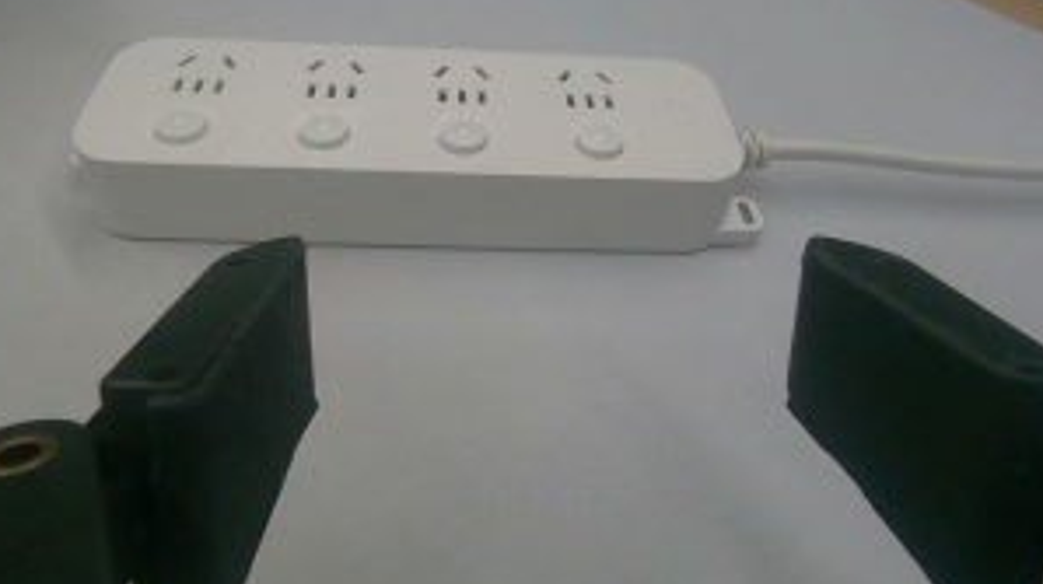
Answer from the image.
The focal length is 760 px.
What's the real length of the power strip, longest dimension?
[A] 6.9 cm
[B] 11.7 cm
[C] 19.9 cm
C
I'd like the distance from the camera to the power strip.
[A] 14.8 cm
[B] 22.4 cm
B
